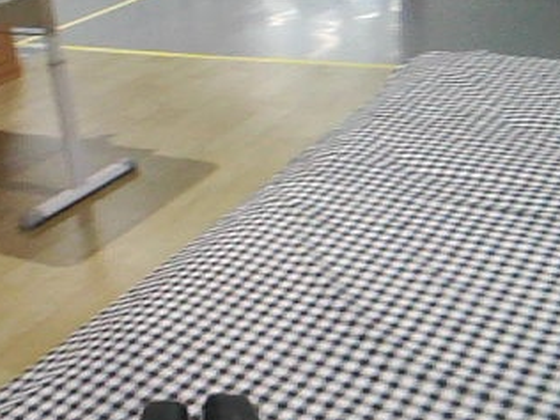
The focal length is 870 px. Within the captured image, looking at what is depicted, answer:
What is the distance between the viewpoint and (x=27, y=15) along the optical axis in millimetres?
2458

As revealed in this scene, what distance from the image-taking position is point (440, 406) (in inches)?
32.54

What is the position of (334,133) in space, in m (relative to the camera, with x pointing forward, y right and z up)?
(1.553, 0.093, 0.132)

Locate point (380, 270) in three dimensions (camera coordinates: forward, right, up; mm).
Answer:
(1080, 121, -74)

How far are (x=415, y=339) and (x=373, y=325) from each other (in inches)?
2.00

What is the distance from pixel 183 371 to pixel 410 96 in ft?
3.091

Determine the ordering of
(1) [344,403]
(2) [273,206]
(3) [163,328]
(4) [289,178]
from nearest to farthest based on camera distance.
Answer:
1. (1) [344,403]
2. (3) [163,328]
3. (2) [273,206]
4. (4) [289,178]

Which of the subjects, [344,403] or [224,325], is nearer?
[344,403]

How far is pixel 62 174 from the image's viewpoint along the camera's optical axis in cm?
287.9

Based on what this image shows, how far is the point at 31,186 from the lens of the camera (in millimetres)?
2810

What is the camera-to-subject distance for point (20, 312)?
6.759 feet

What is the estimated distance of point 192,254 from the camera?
1.167 m

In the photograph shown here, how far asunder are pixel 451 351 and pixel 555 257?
0.243 metres

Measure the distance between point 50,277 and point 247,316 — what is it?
133.3cm

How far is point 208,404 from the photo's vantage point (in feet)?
0.383

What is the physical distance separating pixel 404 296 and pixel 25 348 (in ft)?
3.810

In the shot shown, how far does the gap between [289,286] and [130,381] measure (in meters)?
0.245

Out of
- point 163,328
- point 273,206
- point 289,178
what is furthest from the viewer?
point 289,178

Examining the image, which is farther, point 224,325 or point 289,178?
point 289,178

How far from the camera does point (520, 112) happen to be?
1.563 meters

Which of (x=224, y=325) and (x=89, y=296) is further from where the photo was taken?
(x=89, y=296)

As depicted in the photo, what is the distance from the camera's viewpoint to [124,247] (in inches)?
92.68

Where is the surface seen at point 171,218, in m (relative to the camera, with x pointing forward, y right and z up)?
(2.494, -0.311, -0.026)
